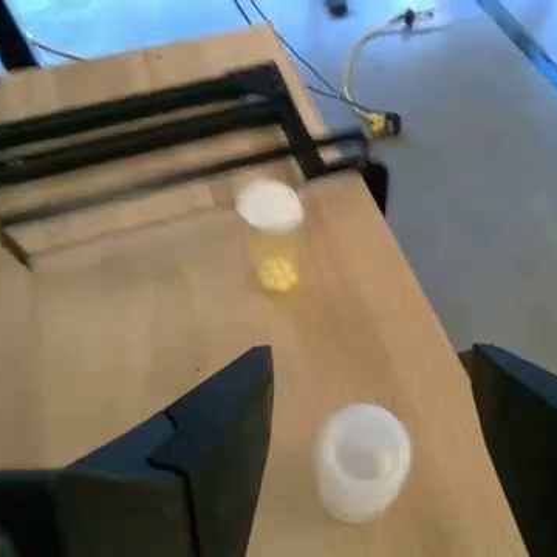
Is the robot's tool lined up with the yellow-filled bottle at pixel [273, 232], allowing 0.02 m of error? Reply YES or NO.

NO.

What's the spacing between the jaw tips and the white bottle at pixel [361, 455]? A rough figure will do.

7 cm.

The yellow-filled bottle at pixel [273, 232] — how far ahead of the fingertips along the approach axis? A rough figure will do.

12 cm.

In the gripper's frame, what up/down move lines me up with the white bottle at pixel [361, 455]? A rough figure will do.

6 cm down.

